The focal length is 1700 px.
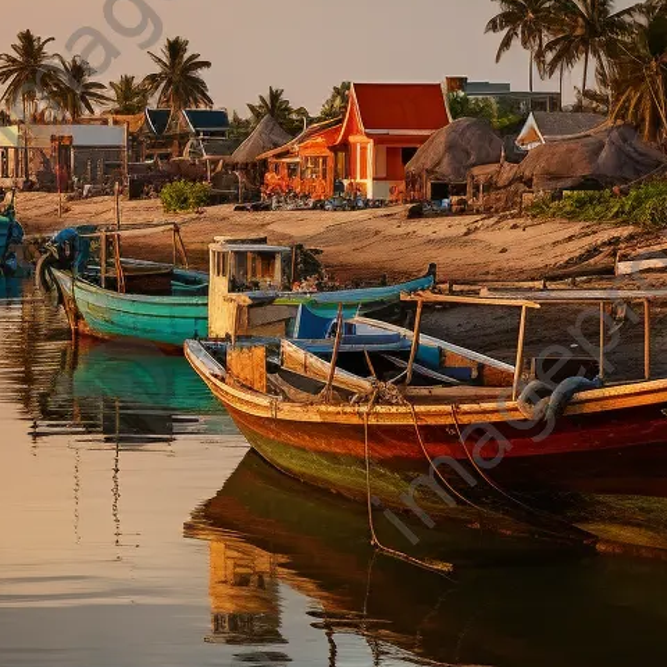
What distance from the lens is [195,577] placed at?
16.2m

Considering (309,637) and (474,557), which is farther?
(474,557)

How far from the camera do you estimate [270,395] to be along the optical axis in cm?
1948

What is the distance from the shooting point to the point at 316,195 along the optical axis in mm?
73213

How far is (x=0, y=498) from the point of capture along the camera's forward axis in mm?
20070

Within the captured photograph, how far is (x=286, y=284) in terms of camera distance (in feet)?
99.6

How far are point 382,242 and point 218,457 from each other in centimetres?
3161

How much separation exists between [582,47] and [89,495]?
59.6 metres

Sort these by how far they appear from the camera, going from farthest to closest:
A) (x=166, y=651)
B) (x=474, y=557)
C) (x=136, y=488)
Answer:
(x=136, y=488) → (x=474, y=557) → (x=166, y=651)

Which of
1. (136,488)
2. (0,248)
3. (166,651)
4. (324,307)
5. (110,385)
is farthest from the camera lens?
(0,248)

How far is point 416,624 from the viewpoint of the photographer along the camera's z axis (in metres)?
14.4

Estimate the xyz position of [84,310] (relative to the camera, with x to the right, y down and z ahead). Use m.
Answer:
(-5.61, -0.51, 37.96)

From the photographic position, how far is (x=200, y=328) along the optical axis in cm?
3459

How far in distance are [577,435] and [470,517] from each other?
6.99 feet

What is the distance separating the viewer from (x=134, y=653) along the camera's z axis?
523 inches

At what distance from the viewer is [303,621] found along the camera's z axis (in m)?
14.5

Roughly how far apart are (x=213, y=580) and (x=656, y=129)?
49.6 m

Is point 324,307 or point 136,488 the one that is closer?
point 136,488

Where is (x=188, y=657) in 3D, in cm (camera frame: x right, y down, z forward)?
(-113, 252, 1321)

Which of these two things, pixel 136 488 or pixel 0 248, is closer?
pixel 136 488

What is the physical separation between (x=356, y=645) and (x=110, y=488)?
778 cm

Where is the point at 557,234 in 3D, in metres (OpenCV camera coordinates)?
(6.03, -2.68, 45.83)

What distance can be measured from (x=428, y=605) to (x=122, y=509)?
18.5ft
